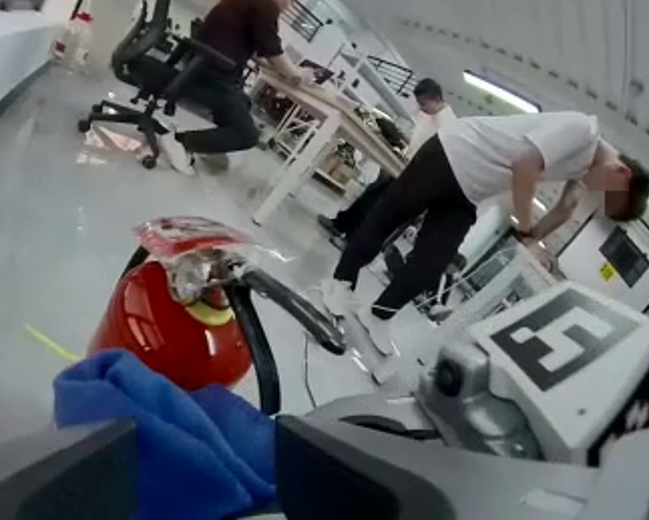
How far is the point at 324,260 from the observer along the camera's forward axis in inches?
80.10

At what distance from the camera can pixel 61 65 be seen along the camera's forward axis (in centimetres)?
138.7

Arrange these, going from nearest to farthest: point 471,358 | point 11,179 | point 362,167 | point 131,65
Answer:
point 471,358, point 11,179, point 131,65, point 362,167

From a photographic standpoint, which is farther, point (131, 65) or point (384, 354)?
point (384, 354)

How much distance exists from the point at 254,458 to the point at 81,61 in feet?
8.67

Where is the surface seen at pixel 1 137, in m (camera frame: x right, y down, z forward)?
(-1.106, -0.494, 0.636)

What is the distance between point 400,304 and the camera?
1.52 meters

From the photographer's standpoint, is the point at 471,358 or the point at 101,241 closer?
the point at 471,358

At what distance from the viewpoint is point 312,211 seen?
2.89 metres

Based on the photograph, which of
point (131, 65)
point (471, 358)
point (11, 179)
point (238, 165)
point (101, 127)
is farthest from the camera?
point (238, 165)

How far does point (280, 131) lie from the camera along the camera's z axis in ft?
15.34

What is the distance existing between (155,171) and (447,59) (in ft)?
15.88

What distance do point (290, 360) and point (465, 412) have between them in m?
0.89

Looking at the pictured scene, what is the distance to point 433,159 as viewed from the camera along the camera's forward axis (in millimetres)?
1251

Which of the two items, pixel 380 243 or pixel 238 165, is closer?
pixel 380 243

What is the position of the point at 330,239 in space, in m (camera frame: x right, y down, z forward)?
(0.050, -0.160, 2.509)

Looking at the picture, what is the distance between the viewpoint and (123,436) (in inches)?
2.38

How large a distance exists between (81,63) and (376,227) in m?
2.30

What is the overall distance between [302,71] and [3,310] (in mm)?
1760

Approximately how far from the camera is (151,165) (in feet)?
4.10

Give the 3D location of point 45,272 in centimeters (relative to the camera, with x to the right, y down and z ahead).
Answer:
(-62.2, 2.3, 49.1)

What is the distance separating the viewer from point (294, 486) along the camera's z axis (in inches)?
3.14

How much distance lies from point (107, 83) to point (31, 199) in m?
2.15
